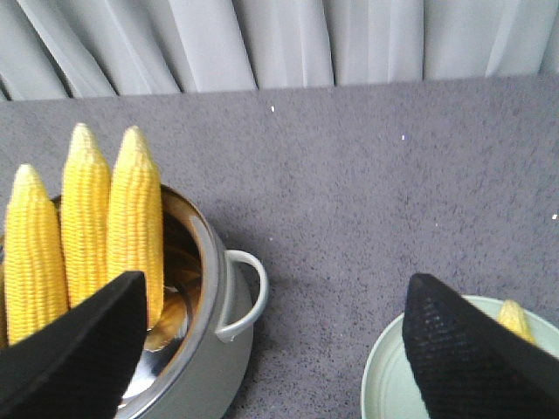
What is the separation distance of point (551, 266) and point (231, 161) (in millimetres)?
395

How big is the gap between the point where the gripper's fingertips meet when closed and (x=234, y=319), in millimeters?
241

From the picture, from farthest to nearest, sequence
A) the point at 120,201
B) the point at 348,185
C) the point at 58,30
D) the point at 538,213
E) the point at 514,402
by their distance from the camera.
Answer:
the point at 58,30 > the point at 348,185 > the point at 538,213 > the point at 120,201 > the point at 514,402

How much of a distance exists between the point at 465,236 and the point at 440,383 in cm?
41.0

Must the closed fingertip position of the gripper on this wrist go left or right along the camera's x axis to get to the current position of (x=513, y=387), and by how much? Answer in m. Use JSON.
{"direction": "right", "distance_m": 0.037}

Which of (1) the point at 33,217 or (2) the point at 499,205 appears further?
(2) the point at 499,205

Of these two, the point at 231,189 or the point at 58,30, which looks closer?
the point at 231,189

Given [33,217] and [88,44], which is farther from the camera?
[88,44]

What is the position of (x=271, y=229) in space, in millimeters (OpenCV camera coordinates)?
(-9, 39, 525)

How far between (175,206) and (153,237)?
3.6 cm

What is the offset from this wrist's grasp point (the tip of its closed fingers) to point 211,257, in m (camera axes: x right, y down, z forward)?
(-0.055, 0.019, 0.237)

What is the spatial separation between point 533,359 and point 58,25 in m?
0.729

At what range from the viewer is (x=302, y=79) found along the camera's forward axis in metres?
0.669

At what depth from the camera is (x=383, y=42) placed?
60.7 cm

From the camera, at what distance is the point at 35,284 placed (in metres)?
0.380

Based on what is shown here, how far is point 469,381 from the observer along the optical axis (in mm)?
85

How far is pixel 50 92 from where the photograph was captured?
0.763 m

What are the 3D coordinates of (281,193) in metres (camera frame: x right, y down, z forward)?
(0.004, -0.005, 0.556)

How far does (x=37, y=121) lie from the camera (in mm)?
740

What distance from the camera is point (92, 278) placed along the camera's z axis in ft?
1.296

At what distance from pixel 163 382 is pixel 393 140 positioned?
414 mm

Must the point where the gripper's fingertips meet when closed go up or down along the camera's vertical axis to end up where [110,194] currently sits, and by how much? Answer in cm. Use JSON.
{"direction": "up", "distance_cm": 3.3}

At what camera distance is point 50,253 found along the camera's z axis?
0.387 metres

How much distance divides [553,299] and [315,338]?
0.228 m

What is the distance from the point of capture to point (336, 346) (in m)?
0.424

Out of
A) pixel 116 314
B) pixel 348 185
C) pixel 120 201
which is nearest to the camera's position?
pixel 116 314

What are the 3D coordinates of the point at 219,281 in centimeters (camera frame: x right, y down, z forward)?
(-4.6, 6.6, 34.0)
